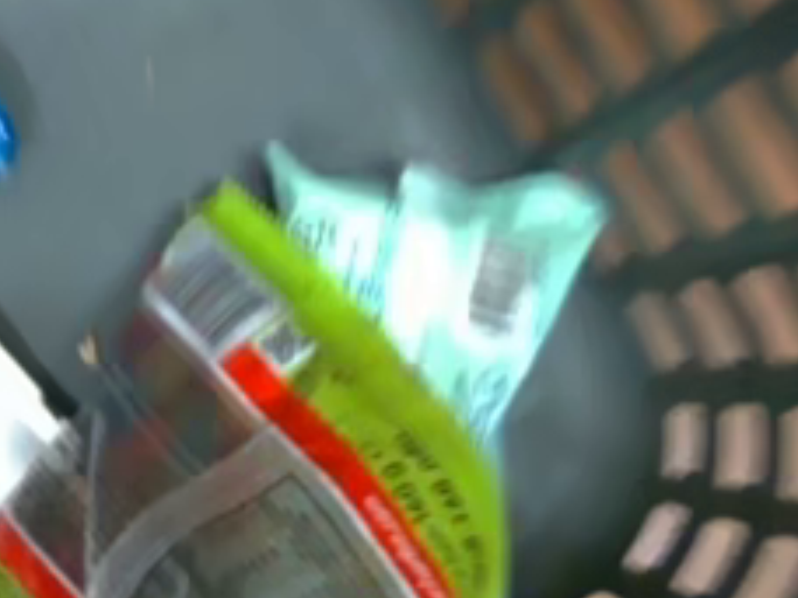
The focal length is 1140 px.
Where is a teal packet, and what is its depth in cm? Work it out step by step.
Location: (449, 253)
Endpoints: (274, 186), (550, 322)
Size in the image = √((550 - 274)² + (322 - 186)²) = 308 px
True size ≈ 7.4 cm
Distance from the camera = focal length · true size / size in the image = 1140 · 7.4 / 308 = 27.4 cm
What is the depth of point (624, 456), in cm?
28.7
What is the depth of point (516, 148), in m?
0.290
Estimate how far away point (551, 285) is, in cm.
27.0
